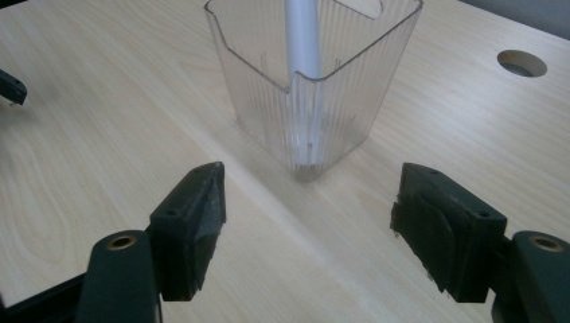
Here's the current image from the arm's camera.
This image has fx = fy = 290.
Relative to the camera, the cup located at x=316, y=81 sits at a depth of 14.5 cm.
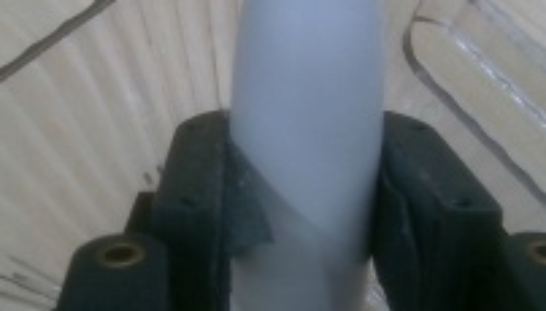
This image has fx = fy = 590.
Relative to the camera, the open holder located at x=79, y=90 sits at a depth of 20.3 cm.
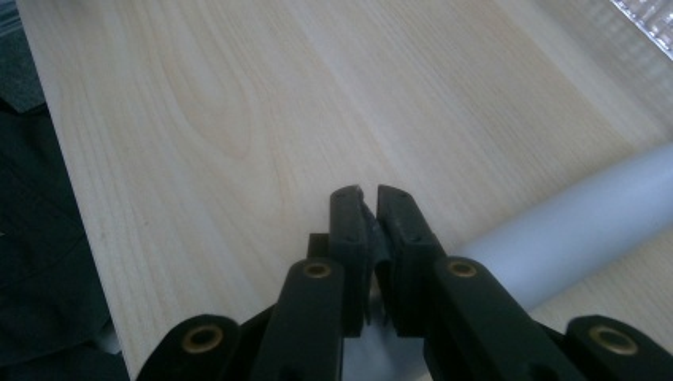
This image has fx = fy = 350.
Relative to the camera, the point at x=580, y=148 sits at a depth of 13.1 cm.
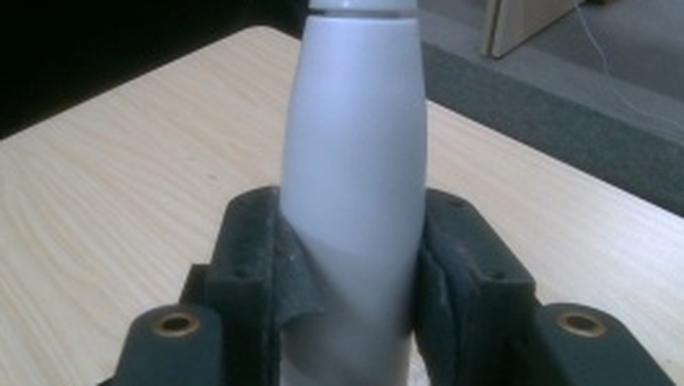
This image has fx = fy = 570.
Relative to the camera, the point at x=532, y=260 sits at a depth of 39.4 cm.
